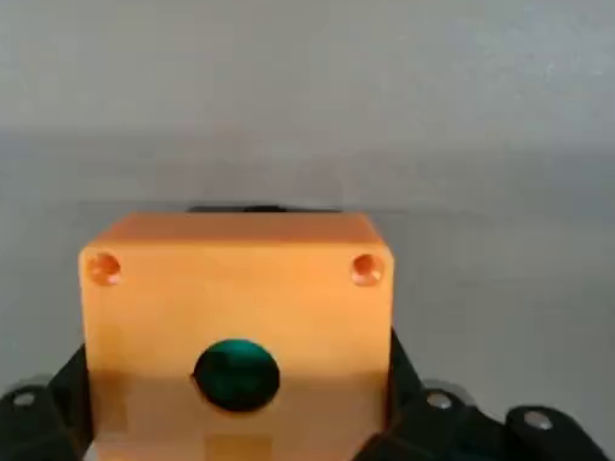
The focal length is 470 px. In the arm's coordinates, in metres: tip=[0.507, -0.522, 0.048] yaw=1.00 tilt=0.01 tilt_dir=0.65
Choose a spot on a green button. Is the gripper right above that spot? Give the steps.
Green button: at (235, 376)
Going straight down, the gripper lands at: (248, 337)
Offset right in the image ≈ -0.002 m
Offset up in the image ≈ 0.006 m (measured in the arm's xy plane; from this camera angle, the point appears below the landing spot)
Image right, in the arm's axes = (cos(yaw), sin(yaw)) = (cos(1.00), sin(1.00)) = (0.540, 0.841)
Image up, in the arm's axes = (-sin(yaw), cos(yaw)) = (-0.841, 0.540)
Move = offset right · image right + offset up · image up = -0.002 · (0.540, 0.841) + 0.006 · (-0.841, 0.540) = (-0.006, 0.002) m
Target = tip + move = (0.507, -0.522) + (-0.006, 0.002) = (0.501, -0.520) m
Distance to move = √((-0.006)² + 0.002²) = 0.006 m
Lined up (within 0.02 m)? 0.006 < 0.02, so yes
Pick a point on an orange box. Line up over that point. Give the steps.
Orange box: at (235, 313)
Going straight down, the gripper lands at: (248, 337)
Offset right in the image ≈ 0.000 m
Offset up in the image ≈ 0.025 m
Image right, in the arm's axes = (cos(yaw), sin(yaw)) = (cos(1.00), sin(1.00)) = (0.540, 0.841)
Image up, in the arm's axes = (-sin(yaw), cos(yaw)) = (-0.841, 0.540)
Move = offset right · image right + offset up · image up = 0.000 · (0.540, 0.841) + 0.025 · (-0.841, 0.540) = (-0.021, 0.014) m
Target = tip + move = (0.507, -0.522) + (-0.021, 0.014) = (0.486, -0.508) m
Distance to move = √((-0.021)² + 0.014²) = 0.025 m
Lined up before the move (within 0.02 m)? 0.025 ≥ 0.02, so no
